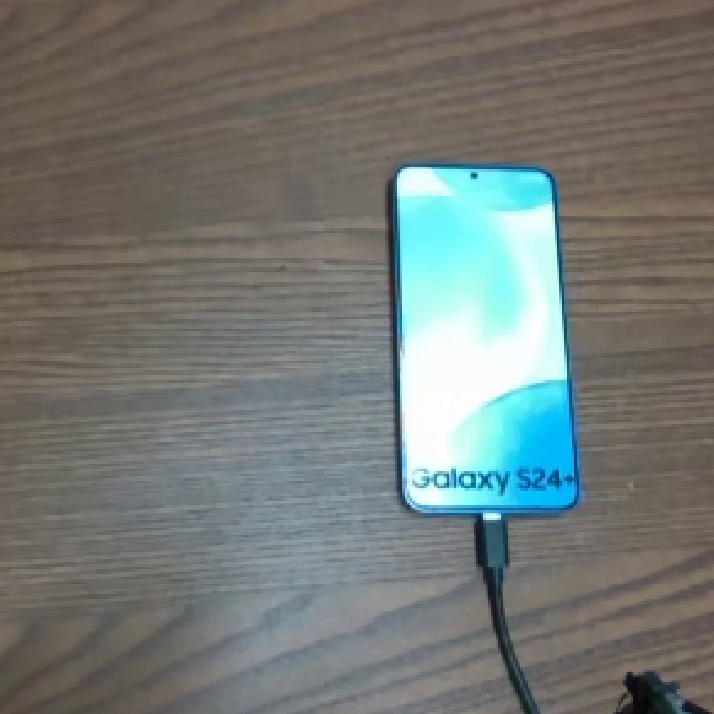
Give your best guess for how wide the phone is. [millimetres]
Roughly 75 millimetres.
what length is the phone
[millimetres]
Maybe 156 millimetres.
